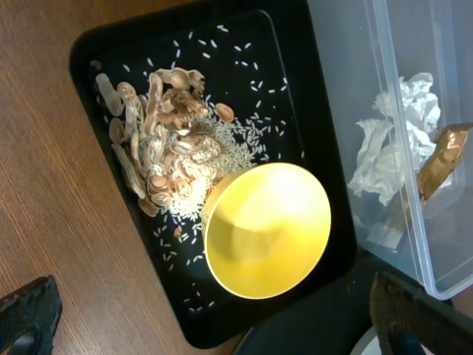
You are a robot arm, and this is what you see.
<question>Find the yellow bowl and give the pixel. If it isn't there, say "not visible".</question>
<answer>(268, 232)</answer>
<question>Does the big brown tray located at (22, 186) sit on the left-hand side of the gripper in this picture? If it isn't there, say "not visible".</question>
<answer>not visible</answer>
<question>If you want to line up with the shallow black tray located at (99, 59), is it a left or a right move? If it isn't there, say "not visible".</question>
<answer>left</answer>
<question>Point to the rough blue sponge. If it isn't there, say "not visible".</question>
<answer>not visible</answer>
